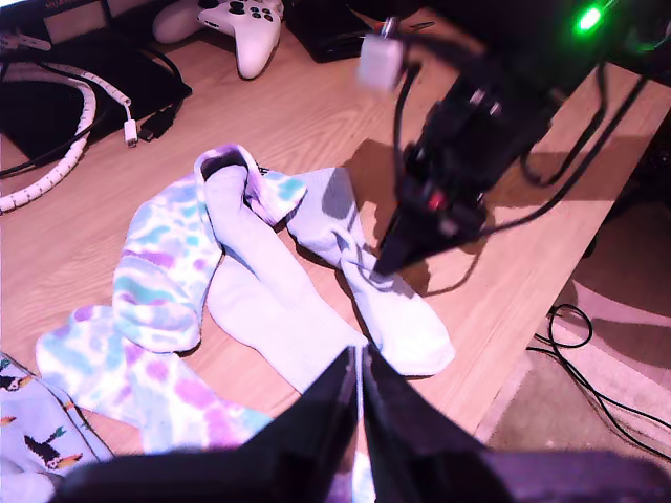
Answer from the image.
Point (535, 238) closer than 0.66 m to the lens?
Yes
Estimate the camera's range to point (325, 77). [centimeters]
Roughly 57.8 cm.
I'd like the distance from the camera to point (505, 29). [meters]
Somewhere near 0.244 m.
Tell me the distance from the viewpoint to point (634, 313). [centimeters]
I'd estimate 130.7 cm.
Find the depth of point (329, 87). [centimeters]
Somewhere near 56.6 cm.
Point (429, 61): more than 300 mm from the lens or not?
Yes
